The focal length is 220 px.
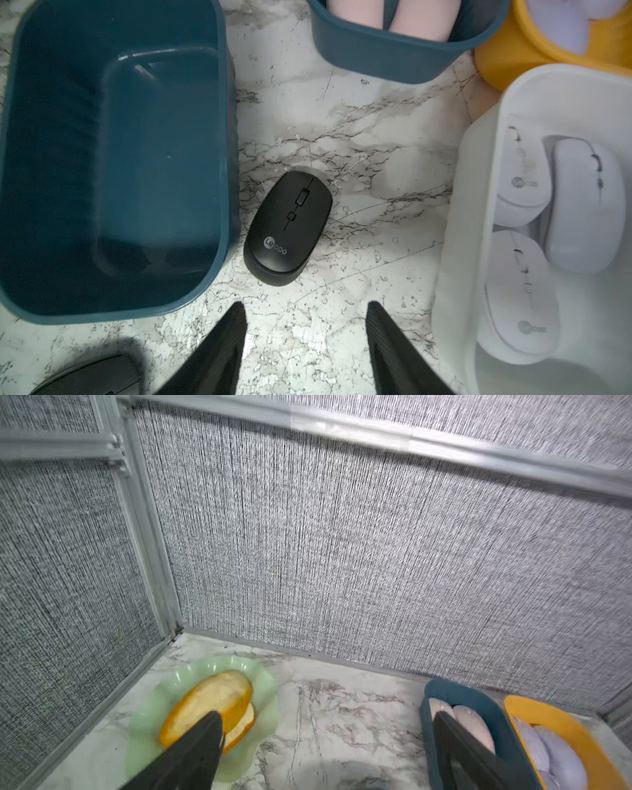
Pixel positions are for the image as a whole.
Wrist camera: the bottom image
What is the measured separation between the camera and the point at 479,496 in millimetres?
396

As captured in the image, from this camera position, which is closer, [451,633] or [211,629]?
[451,633]

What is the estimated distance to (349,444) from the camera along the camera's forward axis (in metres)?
0.38

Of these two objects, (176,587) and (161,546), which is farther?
(176,587)

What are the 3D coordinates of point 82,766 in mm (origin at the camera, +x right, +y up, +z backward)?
(-364, -243, -335)

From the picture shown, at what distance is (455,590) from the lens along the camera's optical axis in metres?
0.49

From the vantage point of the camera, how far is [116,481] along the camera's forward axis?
41.0 centimetres

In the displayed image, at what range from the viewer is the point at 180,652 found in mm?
520

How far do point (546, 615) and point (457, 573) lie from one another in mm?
223

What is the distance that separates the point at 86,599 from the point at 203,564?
20.7cm

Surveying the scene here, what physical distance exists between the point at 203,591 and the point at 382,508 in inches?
18.47

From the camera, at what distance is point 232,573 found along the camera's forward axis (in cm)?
53.4

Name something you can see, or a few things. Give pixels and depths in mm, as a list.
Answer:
- yellow box [554, 717]: 464 mm

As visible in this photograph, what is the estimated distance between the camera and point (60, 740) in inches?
15.63

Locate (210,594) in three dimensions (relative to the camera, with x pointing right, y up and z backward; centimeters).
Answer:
(-28.9, 0.5, -56.9)

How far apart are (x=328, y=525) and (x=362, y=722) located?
381mm

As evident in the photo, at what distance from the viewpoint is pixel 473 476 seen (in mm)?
382

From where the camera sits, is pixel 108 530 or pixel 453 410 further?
pixel 108 530
